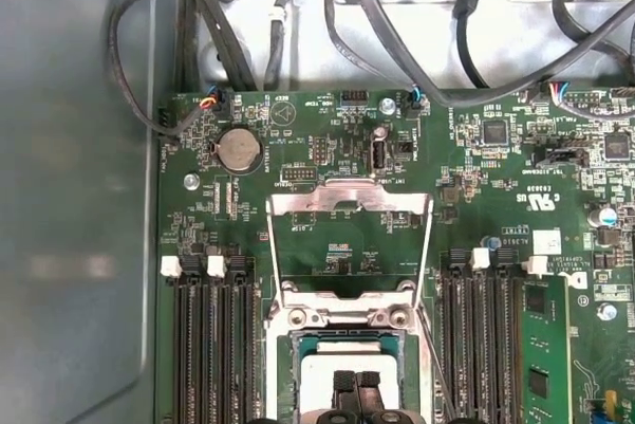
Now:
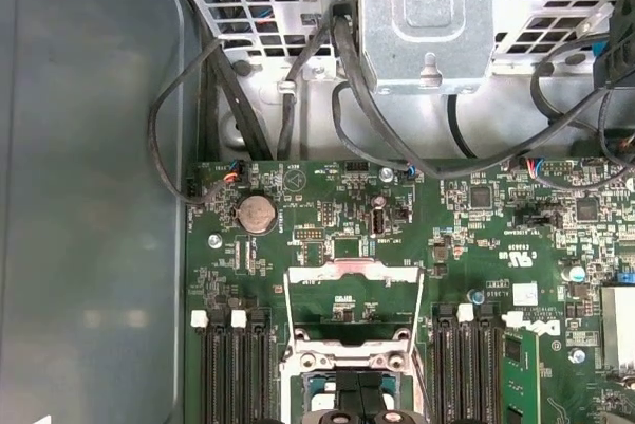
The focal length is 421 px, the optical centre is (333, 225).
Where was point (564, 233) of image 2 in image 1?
[591, 172]
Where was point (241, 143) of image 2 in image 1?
[223, 76]
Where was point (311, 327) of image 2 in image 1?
[301, 279]
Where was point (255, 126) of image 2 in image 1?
[238, 56]
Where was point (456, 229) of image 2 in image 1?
[468, 168]
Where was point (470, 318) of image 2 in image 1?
[486, 265]
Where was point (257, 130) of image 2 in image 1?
[241, 61]
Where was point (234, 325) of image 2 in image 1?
[210, 273]
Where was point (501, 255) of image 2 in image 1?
[519, 197]
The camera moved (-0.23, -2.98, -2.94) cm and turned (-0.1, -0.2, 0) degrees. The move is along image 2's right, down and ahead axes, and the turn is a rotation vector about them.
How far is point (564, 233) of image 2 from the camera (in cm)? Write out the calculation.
Match in image 1: (591, 172)
Lens distortion: small
Corrected for the turn = (591, 172) rotated by (0.1, 0.2, 0) degrees = (593, 171)
Parallax in y = 171 − 233 = -62 px
Pixels from centre = 171 − 225 = -54 px
Depth = (focal length × move down − pixels from centre × move ahead) / parallax = (421 × (-2.98) − (-54) × (-2.94)) / (-62) = (-1254.58 − 158.76) / (-62) = -1413.34 / (-62) = 22.8 cm
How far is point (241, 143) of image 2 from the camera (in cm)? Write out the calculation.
Match in image 1: (223, 76)
Lens distortion: small
Corrected for the turn = (223, 76) rotated by (0.1, 0.2, 0) degrees = (225, 75)
Parallax in y = 75 − 143 = -68 px
Pixels from centre = 75 − 225 = -150 px
Depth = (focal length × move down − pixels from centre × move ahead) / parallax = (421 × (-2.98) − (-150) × (-2.94)) / (-68) = (-1254.58 − 441) / (-68) = -1695.58 / (-68) = 24.9 cm
